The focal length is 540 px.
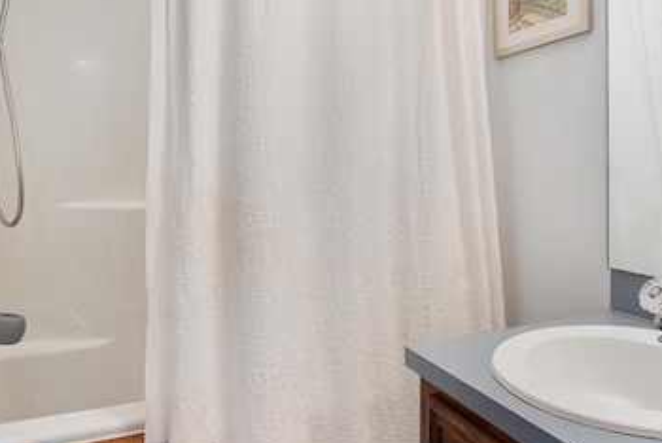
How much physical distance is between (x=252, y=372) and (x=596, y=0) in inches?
47.6

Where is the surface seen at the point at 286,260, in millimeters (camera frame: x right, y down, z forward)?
(-98, 90, 1354)

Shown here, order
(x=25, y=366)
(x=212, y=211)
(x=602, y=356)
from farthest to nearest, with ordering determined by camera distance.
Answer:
(x=25, y=366) > (x=212, y=211) > (x=602, y=356)

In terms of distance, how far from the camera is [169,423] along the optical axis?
1324 millimetres

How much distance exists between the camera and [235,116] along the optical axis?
132 cm

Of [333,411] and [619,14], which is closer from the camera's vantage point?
[619,14]

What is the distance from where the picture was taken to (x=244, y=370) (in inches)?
52.6

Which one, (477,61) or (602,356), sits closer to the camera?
(602,356)

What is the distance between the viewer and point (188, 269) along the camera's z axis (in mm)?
1279

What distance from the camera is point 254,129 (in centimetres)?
131

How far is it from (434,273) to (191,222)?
637mm

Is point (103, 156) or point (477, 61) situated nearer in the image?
point (477, 61)

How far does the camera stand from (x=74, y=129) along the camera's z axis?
7.11ft

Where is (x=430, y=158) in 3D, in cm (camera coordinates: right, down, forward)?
(28, -18, 145)

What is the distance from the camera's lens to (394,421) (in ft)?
4.79

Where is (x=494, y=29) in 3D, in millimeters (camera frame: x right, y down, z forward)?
(504, -591, 1547)

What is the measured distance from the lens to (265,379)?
1342mm

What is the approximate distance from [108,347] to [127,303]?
166 millimetres

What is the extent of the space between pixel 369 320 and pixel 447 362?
1.72ft

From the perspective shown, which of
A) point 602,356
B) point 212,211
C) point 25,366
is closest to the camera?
point 602,356

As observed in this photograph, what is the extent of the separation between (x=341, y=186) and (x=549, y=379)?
69 centimetres

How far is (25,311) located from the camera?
216 centimetres

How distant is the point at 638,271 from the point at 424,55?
0.79 m
